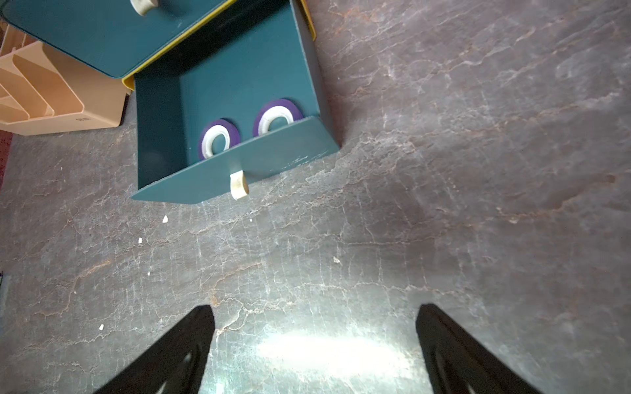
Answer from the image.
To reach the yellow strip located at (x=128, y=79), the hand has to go left.
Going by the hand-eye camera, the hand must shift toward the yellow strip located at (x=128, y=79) up.
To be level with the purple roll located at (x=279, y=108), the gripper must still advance 6.8 in.
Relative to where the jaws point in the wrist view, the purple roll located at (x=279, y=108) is 2.3 in up.
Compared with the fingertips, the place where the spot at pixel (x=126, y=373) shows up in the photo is lower.
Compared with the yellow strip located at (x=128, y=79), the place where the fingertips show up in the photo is lower.
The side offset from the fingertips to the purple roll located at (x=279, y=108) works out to 1.3 in to the left.
